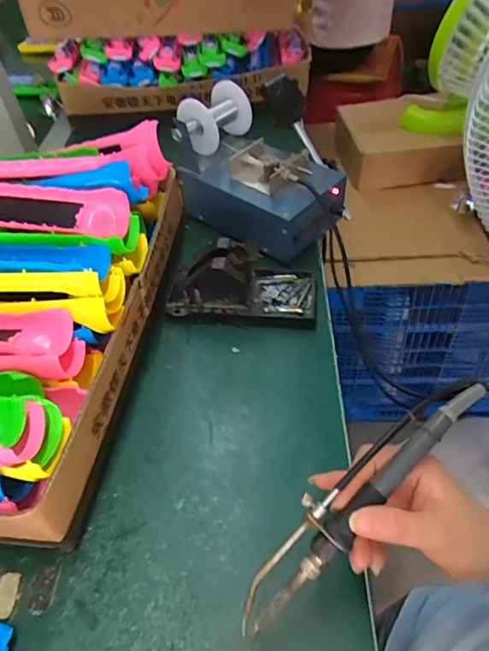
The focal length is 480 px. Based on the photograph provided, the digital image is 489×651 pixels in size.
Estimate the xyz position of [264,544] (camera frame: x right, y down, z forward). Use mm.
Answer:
(15, 165, 360)

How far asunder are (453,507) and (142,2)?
77.3 centimetres

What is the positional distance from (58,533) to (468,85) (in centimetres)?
93.7

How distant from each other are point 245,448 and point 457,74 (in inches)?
31.00

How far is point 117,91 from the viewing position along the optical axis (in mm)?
759

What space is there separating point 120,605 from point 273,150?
518 millimetres

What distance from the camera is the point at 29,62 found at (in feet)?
3.642

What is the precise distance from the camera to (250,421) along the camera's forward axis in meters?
0.431

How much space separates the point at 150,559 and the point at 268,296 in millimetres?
279

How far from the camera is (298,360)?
0.473m

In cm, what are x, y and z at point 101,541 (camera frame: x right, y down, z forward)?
(-11.1, 16.8, 37.3)

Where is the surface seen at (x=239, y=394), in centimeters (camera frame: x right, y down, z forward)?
(-0.4, 6.5, 45.2)

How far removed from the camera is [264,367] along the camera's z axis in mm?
472

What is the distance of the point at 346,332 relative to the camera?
3.320 ft

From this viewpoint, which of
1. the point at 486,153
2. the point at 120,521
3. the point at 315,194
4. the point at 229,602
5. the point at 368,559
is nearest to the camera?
the point at 368,559

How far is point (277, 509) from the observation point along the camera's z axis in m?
0.378

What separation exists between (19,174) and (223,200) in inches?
8.52

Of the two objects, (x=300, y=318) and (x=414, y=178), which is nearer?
(x=300, y=318)

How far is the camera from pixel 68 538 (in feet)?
1.160

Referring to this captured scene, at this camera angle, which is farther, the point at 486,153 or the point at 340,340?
the point at 340,340

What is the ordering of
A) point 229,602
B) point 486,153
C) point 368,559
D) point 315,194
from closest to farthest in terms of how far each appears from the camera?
point 368,559 → point 229,602 → point 486,153 → point 315,194

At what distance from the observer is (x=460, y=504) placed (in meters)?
0.295

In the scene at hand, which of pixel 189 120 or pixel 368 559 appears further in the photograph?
pixel 189 120
